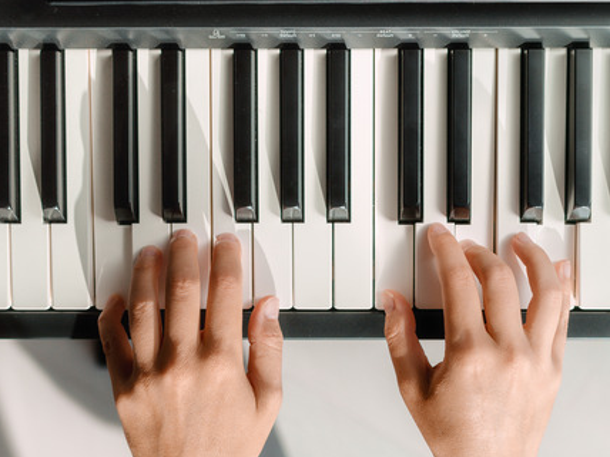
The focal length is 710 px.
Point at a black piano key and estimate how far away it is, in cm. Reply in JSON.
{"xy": [338, 134], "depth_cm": 39.1}
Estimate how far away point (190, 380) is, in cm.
37.8
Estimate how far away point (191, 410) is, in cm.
37.9
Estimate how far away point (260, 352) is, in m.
0.40
